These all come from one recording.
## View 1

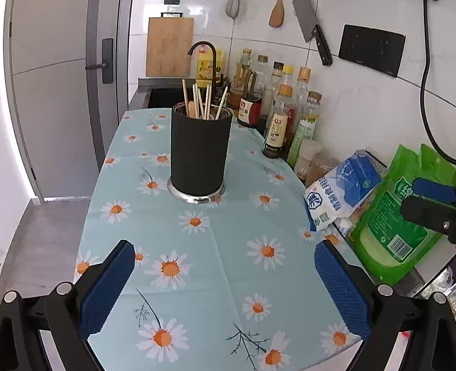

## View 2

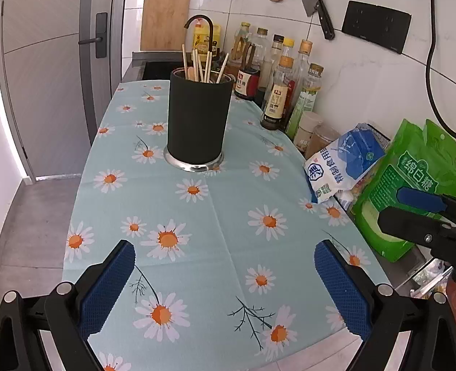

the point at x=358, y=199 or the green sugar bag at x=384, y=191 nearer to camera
the green sugar bag at x=384, y=191
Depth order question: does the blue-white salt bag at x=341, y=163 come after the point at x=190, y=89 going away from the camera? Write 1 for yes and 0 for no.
1
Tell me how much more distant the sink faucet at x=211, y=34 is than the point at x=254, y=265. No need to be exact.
69 cm
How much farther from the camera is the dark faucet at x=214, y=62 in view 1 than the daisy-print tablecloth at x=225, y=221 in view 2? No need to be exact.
73 cm
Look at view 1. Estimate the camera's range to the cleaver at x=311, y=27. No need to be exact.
48 cm
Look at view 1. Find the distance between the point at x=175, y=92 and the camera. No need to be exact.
118 cm
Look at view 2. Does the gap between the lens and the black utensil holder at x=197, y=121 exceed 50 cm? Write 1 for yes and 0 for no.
0
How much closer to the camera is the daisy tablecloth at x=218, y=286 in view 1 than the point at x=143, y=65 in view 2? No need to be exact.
67 cm
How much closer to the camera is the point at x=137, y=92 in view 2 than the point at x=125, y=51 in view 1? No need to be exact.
37 cm
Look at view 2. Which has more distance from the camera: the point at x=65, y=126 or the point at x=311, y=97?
the point at x=65, y=126
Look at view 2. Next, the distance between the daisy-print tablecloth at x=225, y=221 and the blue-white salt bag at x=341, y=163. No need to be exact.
25 cm
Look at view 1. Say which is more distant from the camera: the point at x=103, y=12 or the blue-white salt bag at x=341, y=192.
the point at x=103, y=12
